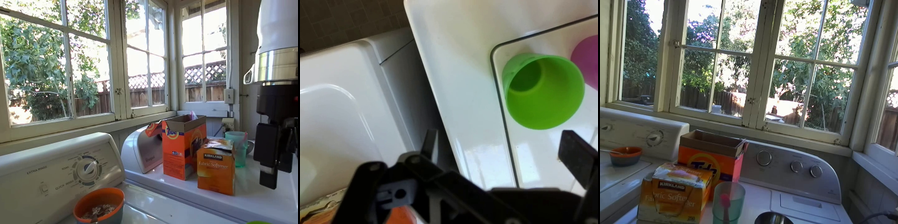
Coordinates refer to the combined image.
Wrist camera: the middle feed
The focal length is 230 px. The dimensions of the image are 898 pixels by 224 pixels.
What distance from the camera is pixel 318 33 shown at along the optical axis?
114.4cm

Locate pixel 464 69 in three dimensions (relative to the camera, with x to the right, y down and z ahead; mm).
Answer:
(21, -55, 294)

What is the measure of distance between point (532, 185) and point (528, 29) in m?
0.246

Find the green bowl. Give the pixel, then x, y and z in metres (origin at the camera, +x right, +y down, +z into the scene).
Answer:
[544,91], at (0.121, -0.026, 0.284)

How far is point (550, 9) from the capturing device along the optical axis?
0.891 ft

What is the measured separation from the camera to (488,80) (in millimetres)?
302

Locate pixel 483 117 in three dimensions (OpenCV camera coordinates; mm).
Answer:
(49, 8, 322)

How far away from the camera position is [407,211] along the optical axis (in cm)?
35.9

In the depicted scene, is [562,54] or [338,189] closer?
[562,54]

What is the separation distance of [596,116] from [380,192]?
1.085ft

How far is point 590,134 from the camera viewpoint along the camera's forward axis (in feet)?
1.089

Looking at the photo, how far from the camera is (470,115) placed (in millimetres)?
319

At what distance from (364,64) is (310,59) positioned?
2.51 inches

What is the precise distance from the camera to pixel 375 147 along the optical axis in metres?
0.334

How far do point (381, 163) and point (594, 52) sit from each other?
0.232 meters

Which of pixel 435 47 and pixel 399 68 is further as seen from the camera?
pixel 399 68

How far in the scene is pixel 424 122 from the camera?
482 millimetres

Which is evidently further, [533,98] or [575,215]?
[533,98]
